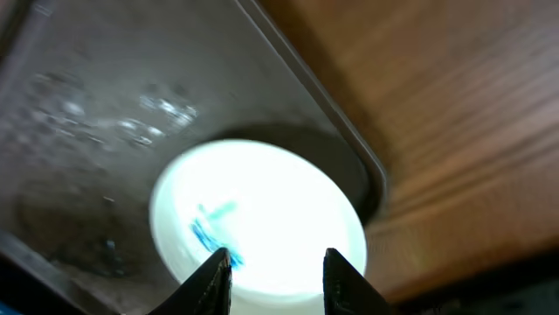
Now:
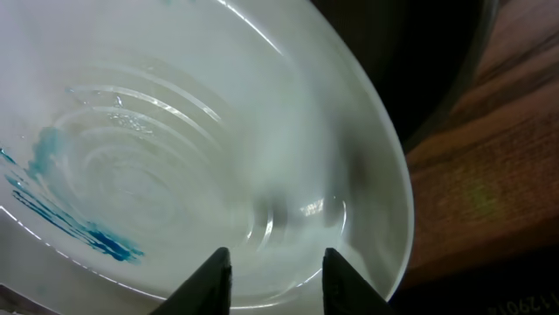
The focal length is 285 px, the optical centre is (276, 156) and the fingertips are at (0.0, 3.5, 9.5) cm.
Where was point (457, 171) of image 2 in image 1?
[393, 239]
